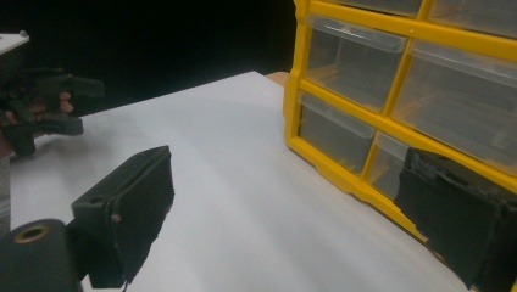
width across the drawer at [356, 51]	78 millimeters
